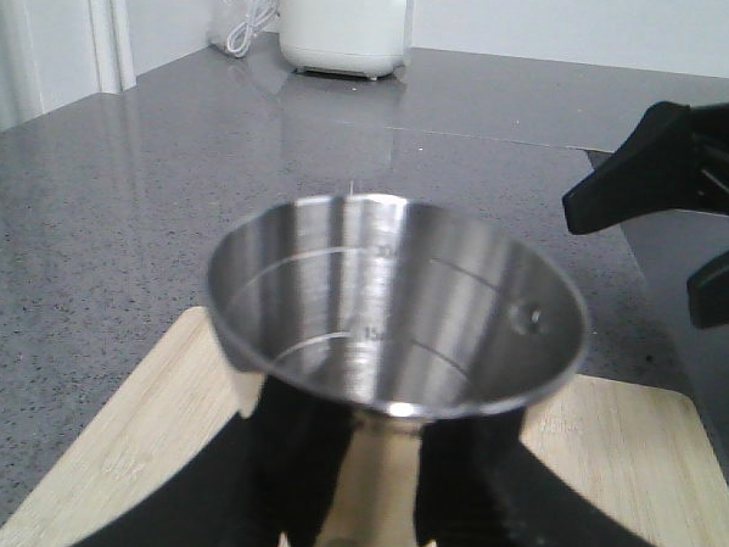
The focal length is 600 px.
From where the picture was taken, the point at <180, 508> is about 7.0 cm away.
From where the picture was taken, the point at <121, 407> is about 27.8 cm away.
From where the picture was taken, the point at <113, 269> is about 41.5 cm away.
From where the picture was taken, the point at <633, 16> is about 115.0 cm away.
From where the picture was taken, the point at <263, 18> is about 110.4 cm away.
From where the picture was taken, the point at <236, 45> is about 103.7 cm away.
